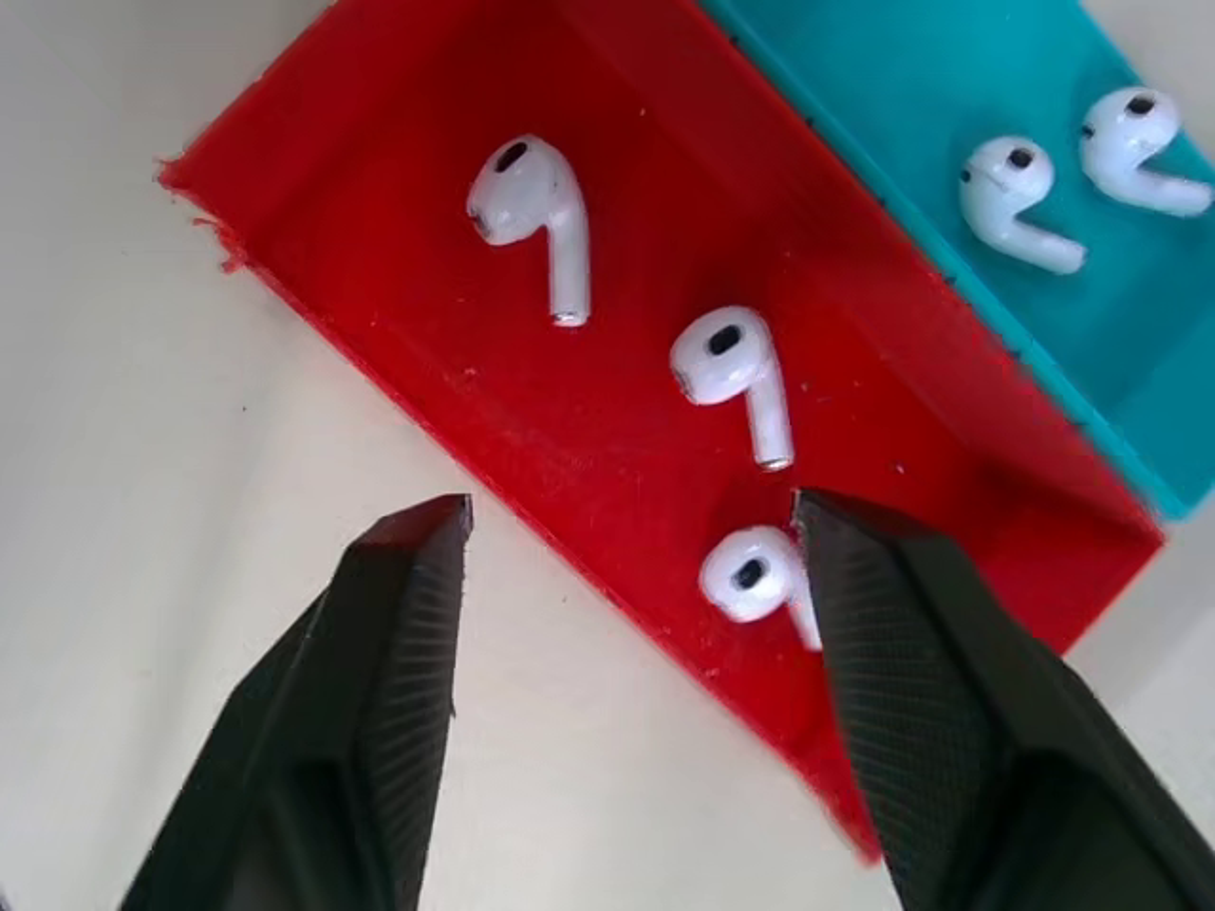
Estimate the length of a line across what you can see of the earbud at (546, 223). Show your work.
Real size ~ 3.2 cm
Endpoints: (491, 158), (589, 274)
Size in the image = sqrt((589 - 491)**2 + (274 - 158)**2) = 152 px
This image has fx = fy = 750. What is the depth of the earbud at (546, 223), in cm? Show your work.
Distance from the camera = focal length * real size / size in the image = 750 * 3.2 / 152 = 15.8 cm
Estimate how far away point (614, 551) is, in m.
0.183
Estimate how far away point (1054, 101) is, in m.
0.190
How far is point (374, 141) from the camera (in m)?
0.164
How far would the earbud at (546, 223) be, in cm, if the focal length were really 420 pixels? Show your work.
Distance from the camera = focal length * real size / size in the image = 420 * 3.2 / 152 = 8.8 cm
